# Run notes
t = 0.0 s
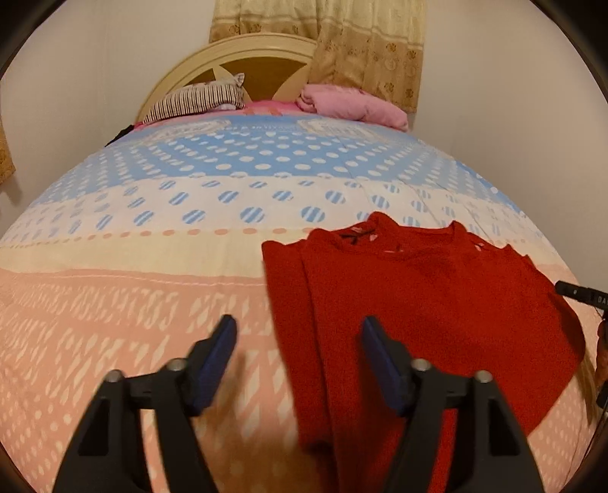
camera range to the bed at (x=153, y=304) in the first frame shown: 167 mm
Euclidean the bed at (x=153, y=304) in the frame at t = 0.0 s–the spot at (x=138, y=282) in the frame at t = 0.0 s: 34 mm
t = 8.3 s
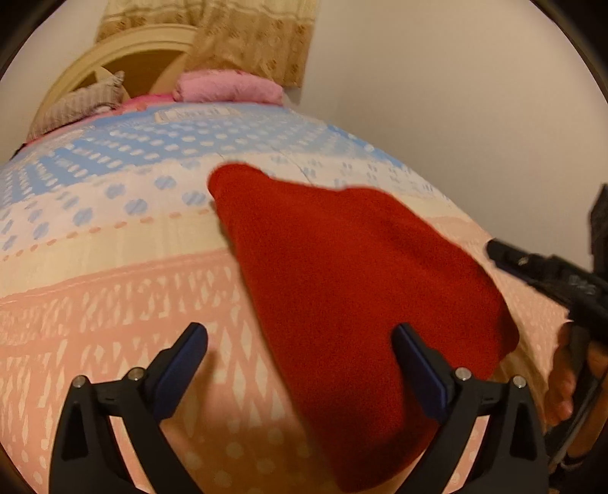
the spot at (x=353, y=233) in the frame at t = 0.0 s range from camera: 246 mm
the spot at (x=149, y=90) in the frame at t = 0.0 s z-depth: 1074 mm
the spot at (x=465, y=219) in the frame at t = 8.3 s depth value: 419 mm
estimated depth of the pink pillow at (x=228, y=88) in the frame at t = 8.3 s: 832 mm
